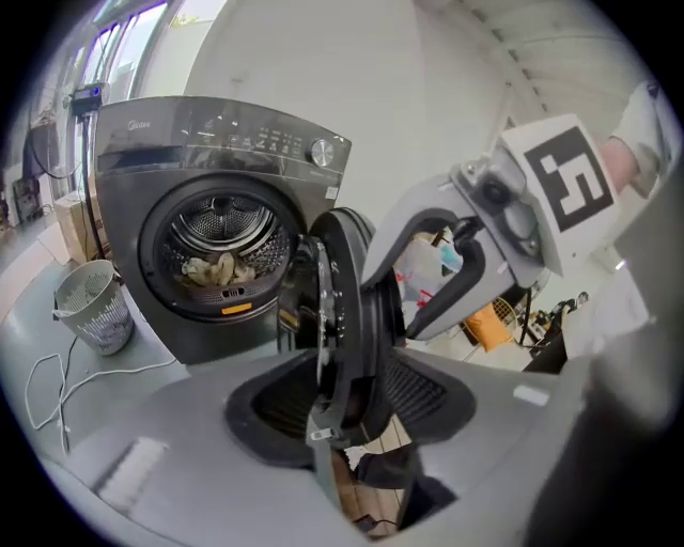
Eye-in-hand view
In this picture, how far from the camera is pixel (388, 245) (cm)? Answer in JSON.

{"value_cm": 12}

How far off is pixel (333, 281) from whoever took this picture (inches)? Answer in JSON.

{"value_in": 6}

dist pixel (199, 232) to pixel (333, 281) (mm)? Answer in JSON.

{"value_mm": 849}

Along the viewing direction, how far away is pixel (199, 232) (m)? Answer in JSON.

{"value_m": 0.61}

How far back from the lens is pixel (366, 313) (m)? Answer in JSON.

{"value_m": 0.13}

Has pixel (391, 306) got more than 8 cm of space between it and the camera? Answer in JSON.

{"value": true}

